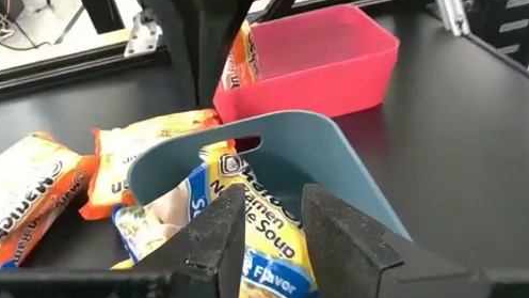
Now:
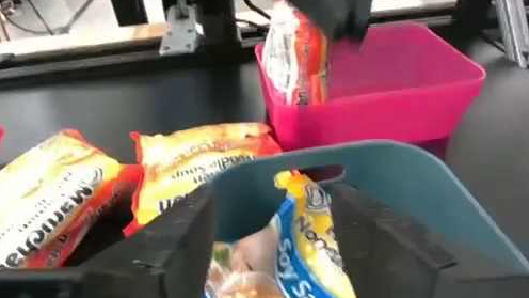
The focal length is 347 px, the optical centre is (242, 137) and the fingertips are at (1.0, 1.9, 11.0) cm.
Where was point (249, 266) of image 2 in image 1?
[161, 220]
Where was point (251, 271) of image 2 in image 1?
[162, 224]
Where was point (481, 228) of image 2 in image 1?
[364, 187]
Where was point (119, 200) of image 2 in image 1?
[82, 187]
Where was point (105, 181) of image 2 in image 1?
[64, 171]
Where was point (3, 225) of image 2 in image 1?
out of view
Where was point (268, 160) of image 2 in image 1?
[188, 137]
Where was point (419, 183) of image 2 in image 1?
[322, 143]
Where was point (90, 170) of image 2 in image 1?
[51, 163]
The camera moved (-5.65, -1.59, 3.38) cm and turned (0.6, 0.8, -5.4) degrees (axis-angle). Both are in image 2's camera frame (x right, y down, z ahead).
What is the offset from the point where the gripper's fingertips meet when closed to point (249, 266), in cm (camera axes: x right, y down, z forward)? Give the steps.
In image 1: (161, 220)
Lens distortion: small
Corrected for the turn = (161, 220) rotated by (-0.6, -0.8, 5.4) degrees = (148, 216)
Shift in x = 148 − 249 = -101 px
Pixels from centre = 148 − 242 = -94 px
Depth = (focal length × move right − pixels from centre × move ahead) / shift = (347 × (-5.65) − (-94) × 3.38) / (-101) = (-1960.55 − (-317.72)) / (-101) = -1642.83 / (-101) = 16.3 cm
Right of the camera = (x − centre x) × depth / focal length = (249 − 242) × 16.3 / 347 = 0.3 cm
Down from the camera = (y − centre y) × depth / focal length = (266 − 137) × 16.3 / 347 = 6.1 cm
From the fingertips = (right, down, depth) − fingertips = (0.3, 6.1, 16.3) − (1.0, 1.9, 11.0) = (-0.7, 4.2, 5.3) cm
Between the fingers? no
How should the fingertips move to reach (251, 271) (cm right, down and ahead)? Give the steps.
In image 1: (162, 224)
Lens distortion: small
Corrected for the turn = (162, 224) rotated by (-0.6, -0.8, 5.4) degrees = (149, 220)
Shift in x = 149 − 251 = -102 px
Pixels from centre = 149 − 242 = -93 px
Depth = (focal length × move right − pixels from centre × move ahead) / shift = (347 × (-5.65) − (-93) × 3.38) / (-102) = (-1960.55 − (-314.34)) / (-102) = -1646.21 / (-102) = 16.1 cm
Right of the camera = (x − centre x) × depth / focal length = (251 − 242) × 16.1 / 347 = 0.4 cm
Down from the camera = (y − centre y) × depth / focal length = (271 − 137) × 16.1 / 347 = 6.2 cm
From the fingertips = (right, down, depth) − fingertips = (0.4, 6.2, 16.1) − (1.0, 1.9, 11.0) = (-0.6, 4.3, 5.1) cm
Between the fingers? no
